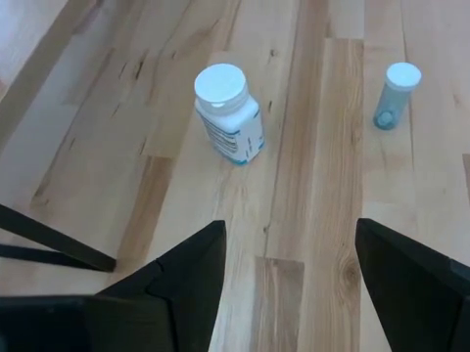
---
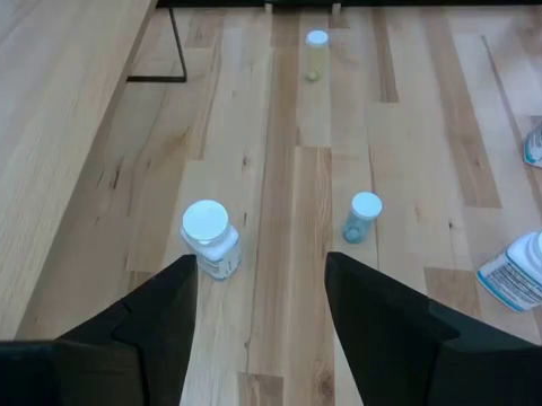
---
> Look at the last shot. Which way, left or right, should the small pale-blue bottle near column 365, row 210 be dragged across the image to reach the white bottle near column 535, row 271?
right
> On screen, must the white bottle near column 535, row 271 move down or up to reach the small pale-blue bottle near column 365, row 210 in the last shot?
up
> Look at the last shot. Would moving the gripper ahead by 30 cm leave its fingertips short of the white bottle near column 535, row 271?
no
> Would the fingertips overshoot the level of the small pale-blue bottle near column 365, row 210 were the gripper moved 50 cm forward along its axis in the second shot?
yes
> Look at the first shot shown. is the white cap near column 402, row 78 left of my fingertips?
no
